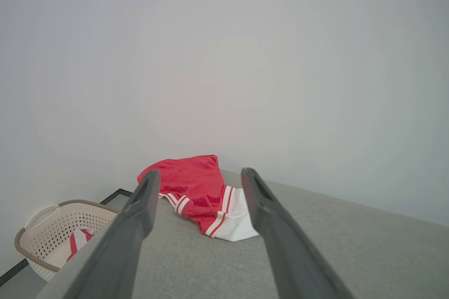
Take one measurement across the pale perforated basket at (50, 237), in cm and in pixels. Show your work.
True size ≈ 24.8 cm
Endpoints: (27, 260), (89, 201)
Size in pixels = √((89 - 27)² + (260 - 201)²) = 86 px
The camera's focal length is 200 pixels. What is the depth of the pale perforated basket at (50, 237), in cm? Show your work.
Distance from the camera = focal length × true size / size in pixels = 200 × 24.8 / 86 = 57.7 cm
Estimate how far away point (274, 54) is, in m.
0.561
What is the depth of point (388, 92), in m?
0.514
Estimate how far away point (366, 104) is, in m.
0.537
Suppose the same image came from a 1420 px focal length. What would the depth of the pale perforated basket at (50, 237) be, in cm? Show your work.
Distance from the camera = focal length × true size / size in pixels = 1420 × 24.8 / 86 = 409.5 cm
